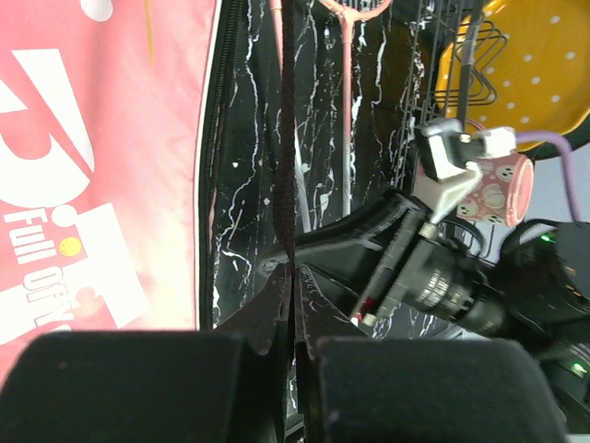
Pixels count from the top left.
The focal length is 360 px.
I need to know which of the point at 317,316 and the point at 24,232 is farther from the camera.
the point at 24,232

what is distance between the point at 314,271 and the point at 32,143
18.9 cm

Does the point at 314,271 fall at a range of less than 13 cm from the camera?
no

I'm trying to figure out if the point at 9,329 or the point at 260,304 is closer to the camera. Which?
the point at 260,304

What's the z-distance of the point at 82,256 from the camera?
22.0 cm

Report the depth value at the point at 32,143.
19.3 cm

